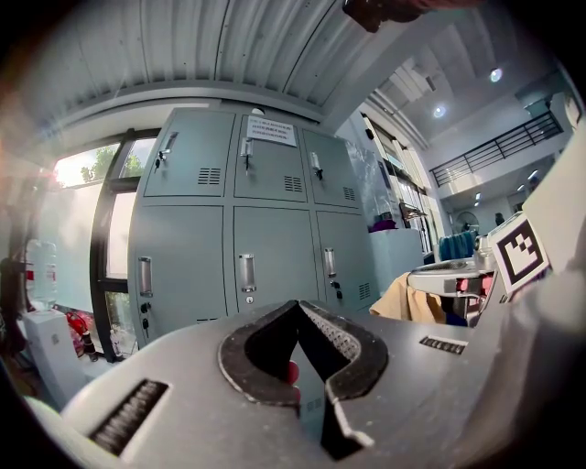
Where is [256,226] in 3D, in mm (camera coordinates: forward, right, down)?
(411, -112, -22)

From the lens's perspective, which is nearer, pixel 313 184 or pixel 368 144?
pixel 313 184

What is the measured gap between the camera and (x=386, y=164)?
2492 mm

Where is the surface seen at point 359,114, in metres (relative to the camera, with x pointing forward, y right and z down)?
(2.078, 1.302, -2.361)

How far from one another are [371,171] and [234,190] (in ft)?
3.02

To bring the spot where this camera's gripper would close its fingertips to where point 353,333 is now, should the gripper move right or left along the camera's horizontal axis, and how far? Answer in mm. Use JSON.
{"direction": "right", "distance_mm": 23}

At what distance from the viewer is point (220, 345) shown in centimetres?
4.9

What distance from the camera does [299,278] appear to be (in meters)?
0.43

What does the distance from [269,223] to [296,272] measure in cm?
17.6

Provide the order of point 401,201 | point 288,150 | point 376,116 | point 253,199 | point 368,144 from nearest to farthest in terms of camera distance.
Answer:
point 253,199 → point 288,150 → point 368,144 → point 401,201 → point 376,116

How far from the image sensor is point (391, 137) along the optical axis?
148.62 inches

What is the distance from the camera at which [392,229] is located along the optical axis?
1.916 feet

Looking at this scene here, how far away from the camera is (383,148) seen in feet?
8.79

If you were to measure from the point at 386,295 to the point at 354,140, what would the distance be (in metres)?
2.17

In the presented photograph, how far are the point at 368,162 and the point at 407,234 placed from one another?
580 mm

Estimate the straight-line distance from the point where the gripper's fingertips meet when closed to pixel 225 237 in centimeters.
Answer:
32.9

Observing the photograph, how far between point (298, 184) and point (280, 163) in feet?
0.36

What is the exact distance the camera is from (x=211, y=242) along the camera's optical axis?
350 millimetres

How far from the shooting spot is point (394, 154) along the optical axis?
3.28 metres

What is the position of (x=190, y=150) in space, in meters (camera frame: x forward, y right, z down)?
(0.365, -0.351, -0.285)

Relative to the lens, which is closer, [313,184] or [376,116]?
[313,184]

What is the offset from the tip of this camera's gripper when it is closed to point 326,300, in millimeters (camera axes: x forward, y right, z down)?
(340, 107, 182)

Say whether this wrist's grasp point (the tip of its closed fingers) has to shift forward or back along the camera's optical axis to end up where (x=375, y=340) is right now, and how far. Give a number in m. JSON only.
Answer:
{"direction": "back", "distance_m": 0.059}

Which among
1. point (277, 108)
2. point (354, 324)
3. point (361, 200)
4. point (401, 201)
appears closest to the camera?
point (354, 324)

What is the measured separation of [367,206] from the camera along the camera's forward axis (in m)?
0.74

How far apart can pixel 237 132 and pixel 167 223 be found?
420 millimetres

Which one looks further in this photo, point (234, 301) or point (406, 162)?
point (406, 162)
